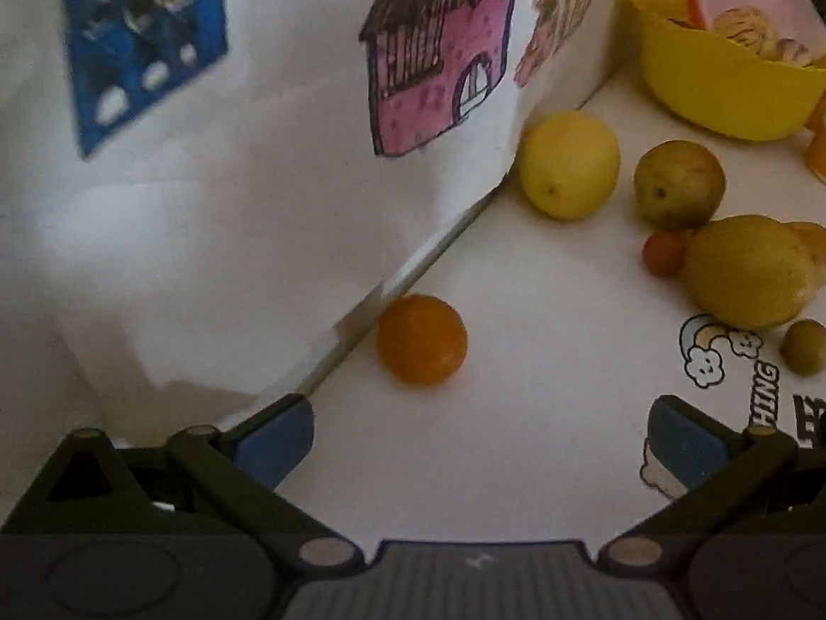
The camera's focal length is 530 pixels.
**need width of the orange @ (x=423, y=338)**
0.033m

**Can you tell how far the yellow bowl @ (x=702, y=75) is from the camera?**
0.361m

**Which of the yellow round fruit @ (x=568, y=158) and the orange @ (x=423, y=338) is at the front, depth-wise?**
The orange

